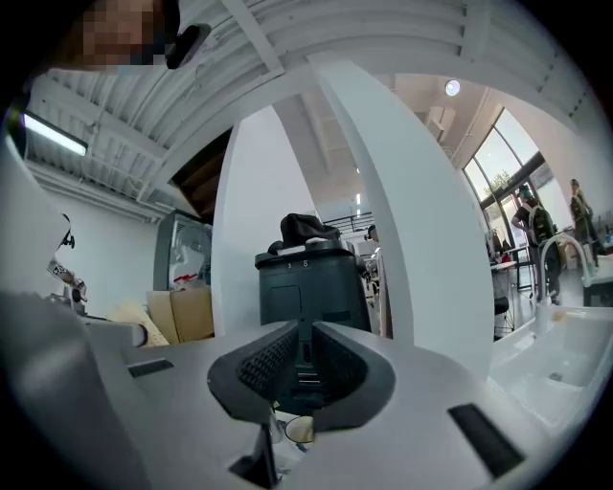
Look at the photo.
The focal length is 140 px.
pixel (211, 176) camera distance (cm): 160
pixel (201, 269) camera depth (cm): 133
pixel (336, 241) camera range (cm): 60
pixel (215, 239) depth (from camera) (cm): 74
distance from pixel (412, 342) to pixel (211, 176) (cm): 232
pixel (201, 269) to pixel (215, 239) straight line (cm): 88
